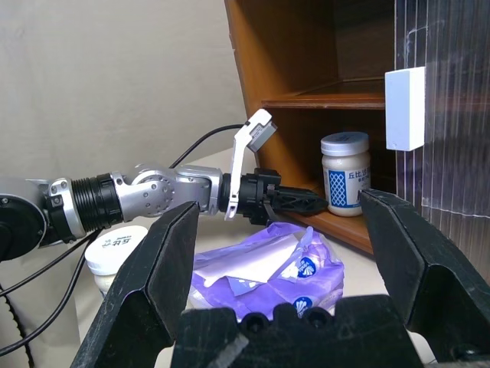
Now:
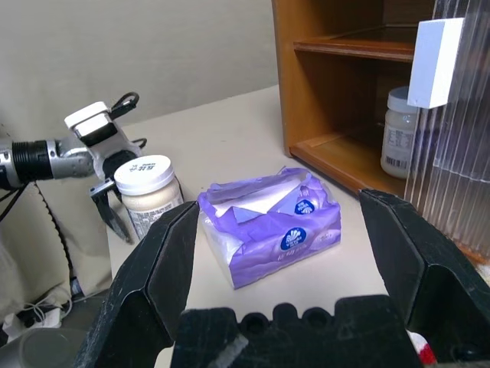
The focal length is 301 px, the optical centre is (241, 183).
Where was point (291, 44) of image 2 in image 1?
[259, 102]
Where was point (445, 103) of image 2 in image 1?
[422, 144]
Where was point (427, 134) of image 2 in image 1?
[410, 175]
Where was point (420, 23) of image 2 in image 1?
[386, 73]
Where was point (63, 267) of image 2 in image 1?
[22, 364]
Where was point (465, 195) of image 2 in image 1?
[461, 232]
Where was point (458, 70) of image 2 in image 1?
[429, 112]
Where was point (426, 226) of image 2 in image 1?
on the gripper
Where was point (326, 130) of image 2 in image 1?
[303, 181]
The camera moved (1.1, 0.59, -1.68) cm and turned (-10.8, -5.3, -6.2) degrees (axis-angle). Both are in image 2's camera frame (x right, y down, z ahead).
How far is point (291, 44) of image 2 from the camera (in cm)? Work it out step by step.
Same point in image 1: (259, 102)
Lens distortion: small
Without the rotation = (259, 102) rotated by (10.8, 5.3, 6.2) degrees = (302, 40)
Disparity in x = 302 - 291 = 11 px
Pixels from centre = 302 - 241 = 61 px
Depth = (focal length * move right - pixels from centre * move ahead) / disparity = (301 * 1.1 - 61 * (-1.68)) / 11 = (331.1 - (-102.48)) / 11 = 433.58 / 11 = 39.4 cm
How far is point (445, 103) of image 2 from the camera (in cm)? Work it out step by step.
Same point in image 1: (422, 144)
Lens distortion: small
Without the rotation = (422, 144) rotated by (10.8, 5.3, 6.2) degrees = (477, 104)
Disparity in x = 477 - 445 = 32 px
Pixels from centre = 477 - 241 = 236 px
Depth = (focal length * move right - pixels from centre * move ahead) / disparity = (301 * 1.1 - 236 * (-1.68)) / 32 = (331.1 - (-396.48)) / 32 = 727.58 / 32 = 22.7 cm
